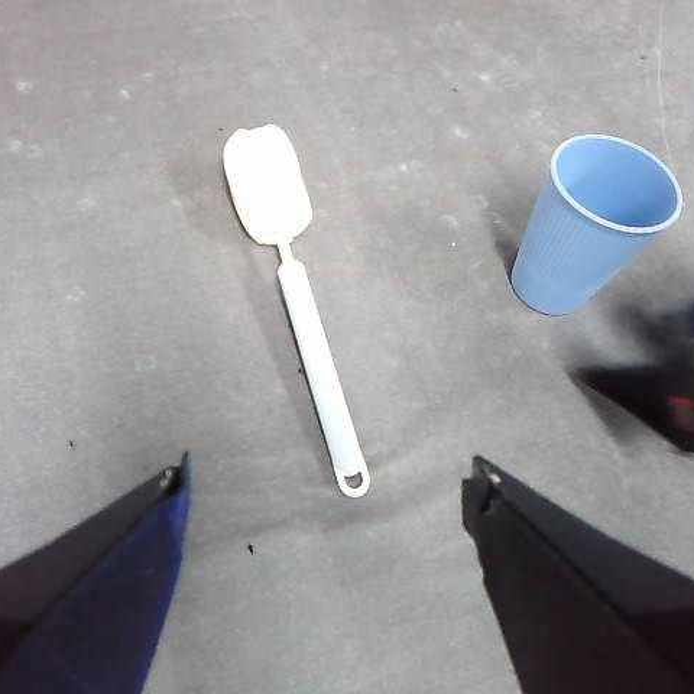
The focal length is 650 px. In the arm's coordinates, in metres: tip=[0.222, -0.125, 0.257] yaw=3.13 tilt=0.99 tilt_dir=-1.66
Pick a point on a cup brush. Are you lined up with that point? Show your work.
Cup brush: at (298, 310)
Spot straight below the gripper: (275, 690)
Error right in the picture ≈ 0.003 m
Error up in the picture ≈ 0.221 m
Picture right, in the arm's axes = (cos(yaw), sin(yaw)) = (cos(3.13), sin(3.13)) = (-1.000, 0.012)
Picture up, in the arm's axes = (-sin(yaw), cos(yaw)) = (-0.012, -1.000)
Move = error right × picture right + error up × picture up = 0.003 × (-1.000, 0.012) + 0.221 × (-0.012, -1.000) = (-0.006, -0.221) m
Goal = tip + move = (0.222, -0.125) + (-0.006, -0.221) = (0.216, -0.346) m
Length of the move = √((-0.006)² + (-0.221)²) = 0.221 m
Lined up (within 0.02 m)? 0.221 ≥ 0.02, so no
